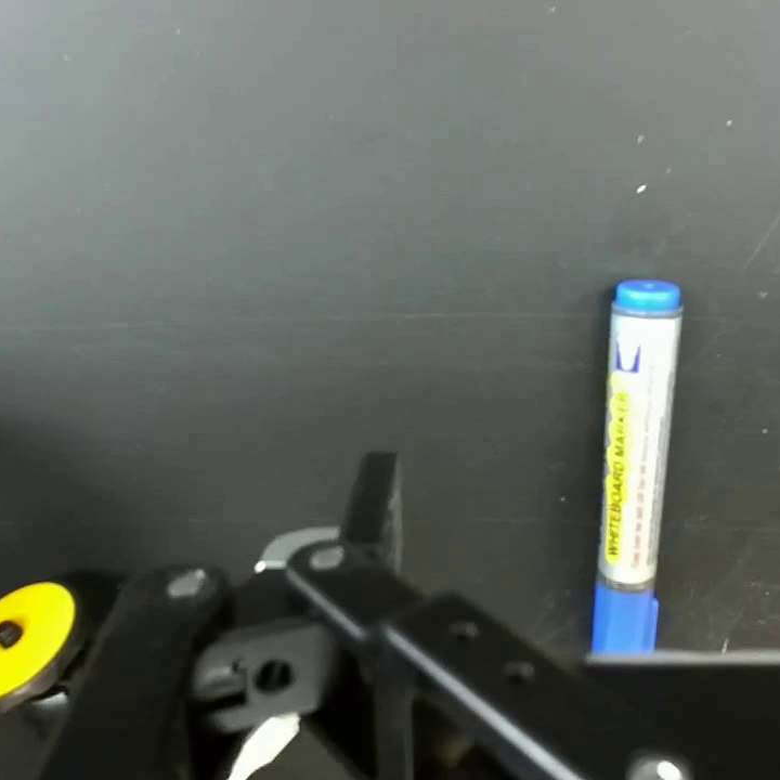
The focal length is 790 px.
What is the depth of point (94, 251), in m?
0.21
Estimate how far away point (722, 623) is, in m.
0.27
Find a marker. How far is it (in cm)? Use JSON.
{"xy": [646, 312], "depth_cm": 21.0}
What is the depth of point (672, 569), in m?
0.26
